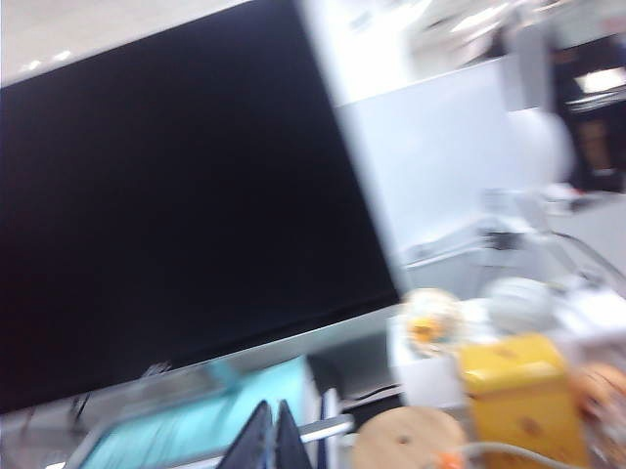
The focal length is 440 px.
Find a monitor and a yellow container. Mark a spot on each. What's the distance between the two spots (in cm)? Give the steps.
Monitor: at (186, 205), depth ≈ 41.5 cm
Yellow container: at (518, 391), depth ≈ 36.7 cm
Difference in the image plane ≈ 32.7 cm
Depth difference = 41.5 - 36.7 = 4.8 cm
Straight-line distance = sqrt(difference in the image plane^2 + depth difference^2) = sqrt(32.7^2 + 4.8^2) = 33.1 cm
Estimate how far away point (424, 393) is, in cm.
44.8
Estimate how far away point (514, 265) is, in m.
0.602
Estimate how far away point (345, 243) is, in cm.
42.8
